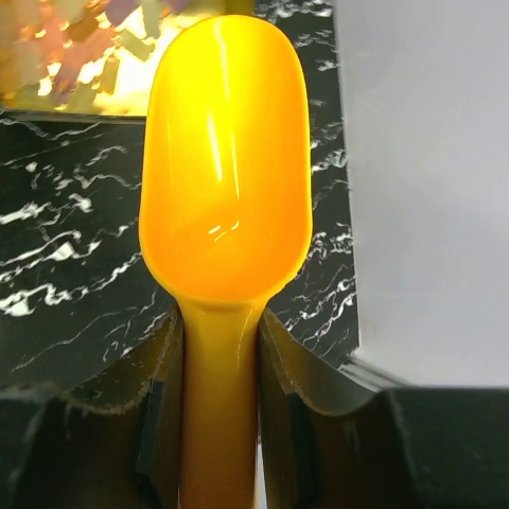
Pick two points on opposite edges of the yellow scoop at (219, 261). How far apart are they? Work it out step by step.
Actual size ≈ 4.4 cm
Endpoints: (145, 261), (302, 261)
Size in pixels = 302 - 145 = 157 px
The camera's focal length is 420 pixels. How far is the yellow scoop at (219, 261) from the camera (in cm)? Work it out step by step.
Distance from the camera = focal length * actual size / size in pixels = 420 * 4.4 / 157 = 11.8 cm
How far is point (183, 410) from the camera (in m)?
0.114
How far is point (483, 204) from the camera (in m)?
0.524
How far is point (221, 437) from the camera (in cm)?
11.2
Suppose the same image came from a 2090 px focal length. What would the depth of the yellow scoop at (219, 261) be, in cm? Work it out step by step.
Distance from the camera = focal length * actual size / size in pixels = 2090 * 4.4 / 157 = 58.6 cm
